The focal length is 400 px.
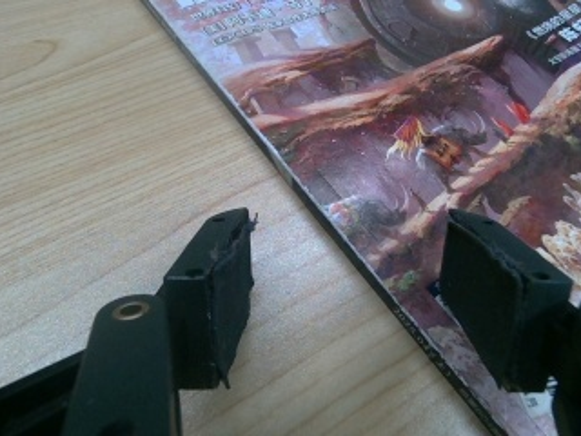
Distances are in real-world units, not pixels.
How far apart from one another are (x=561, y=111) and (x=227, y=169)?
0.423 feet

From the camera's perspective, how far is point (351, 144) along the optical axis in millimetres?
132

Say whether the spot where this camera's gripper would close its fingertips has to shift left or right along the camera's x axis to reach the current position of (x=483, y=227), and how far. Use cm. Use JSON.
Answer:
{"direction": "right", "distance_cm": 2.6}

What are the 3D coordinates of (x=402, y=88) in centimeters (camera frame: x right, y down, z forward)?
(4.3, -4.9, 14.8)

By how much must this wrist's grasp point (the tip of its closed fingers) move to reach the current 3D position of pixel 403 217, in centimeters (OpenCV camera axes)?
(2.0, -0.8, 0.6)

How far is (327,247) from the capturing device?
0.384ft

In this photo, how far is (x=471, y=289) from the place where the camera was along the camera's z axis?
0.261ft

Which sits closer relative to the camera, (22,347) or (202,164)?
(22,347)

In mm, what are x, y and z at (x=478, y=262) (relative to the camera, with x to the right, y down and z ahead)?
(38, 9, 77)

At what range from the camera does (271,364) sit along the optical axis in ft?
0.324

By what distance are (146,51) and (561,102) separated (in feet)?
0.541

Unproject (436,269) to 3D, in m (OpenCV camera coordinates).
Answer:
(0.042, 0.015, 0.110)

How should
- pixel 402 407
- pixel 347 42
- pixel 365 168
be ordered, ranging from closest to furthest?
pixel 402 407, pixel 365 168, pixel 347 42

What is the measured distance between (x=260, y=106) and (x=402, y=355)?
0.093 m

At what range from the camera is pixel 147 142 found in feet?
0.435

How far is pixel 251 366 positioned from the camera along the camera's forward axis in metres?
0.098

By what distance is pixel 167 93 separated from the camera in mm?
145

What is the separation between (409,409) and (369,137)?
0.276ft

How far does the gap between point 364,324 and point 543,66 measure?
0.460 ft

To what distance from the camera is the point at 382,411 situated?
95 mm

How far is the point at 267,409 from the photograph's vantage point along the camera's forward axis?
0.093 metres

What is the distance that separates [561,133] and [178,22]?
0.155 metres

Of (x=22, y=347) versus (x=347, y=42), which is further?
(x=347, y=42)

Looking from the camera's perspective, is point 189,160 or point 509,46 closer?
point 189,160

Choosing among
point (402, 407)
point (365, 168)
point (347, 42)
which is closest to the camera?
point (402, 407)

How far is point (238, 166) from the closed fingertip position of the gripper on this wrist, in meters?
0.044

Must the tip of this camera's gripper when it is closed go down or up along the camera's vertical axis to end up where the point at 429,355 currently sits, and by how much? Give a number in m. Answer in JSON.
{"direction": "down", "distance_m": 0.029}
